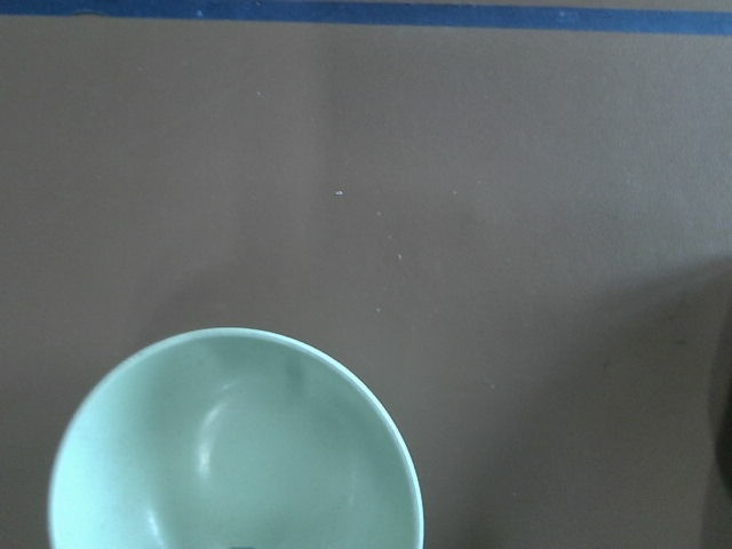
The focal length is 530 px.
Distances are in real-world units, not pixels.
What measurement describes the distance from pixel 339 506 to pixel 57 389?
14.4 centimetres

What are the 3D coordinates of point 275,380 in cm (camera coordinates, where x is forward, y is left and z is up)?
(22.2, 3.9, -4.5)

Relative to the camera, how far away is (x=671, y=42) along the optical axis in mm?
225

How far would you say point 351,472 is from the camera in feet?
0.723

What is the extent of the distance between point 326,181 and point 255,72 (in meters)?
0.060

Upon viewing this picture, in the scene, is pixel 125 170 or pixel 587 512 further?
pixel 125 170

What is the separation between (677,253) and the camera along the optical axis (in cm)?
22.4

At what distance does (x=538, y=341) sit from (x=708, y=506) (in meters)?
0.098

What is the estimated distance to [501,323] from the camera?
0.231m

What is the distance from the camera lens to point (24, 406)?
9.90 inches

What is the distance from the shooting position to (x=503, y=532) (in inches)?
9.04

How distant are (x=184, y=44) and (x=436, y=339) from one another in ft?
0.587

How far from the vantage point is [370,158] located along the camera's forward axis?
23.7cm

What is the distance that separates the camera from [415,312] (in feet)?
0.769

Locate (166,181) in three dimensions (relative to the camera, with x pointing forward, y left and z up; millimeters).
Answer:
(246, 93, 43)

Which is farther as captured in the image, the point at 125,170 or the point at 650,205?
the point at 125,170

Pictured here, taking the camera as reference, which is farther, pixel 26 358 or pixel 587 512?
pixel 26 358

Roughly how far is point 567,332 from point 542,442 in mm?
49

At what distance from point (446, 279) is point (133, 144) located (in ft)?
0.520

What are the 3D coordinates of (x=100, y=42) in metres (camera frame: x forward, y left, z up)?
(0.250, 0.127, 0.109)

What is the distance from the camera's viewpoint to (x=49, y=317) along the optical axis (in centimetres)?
25.1
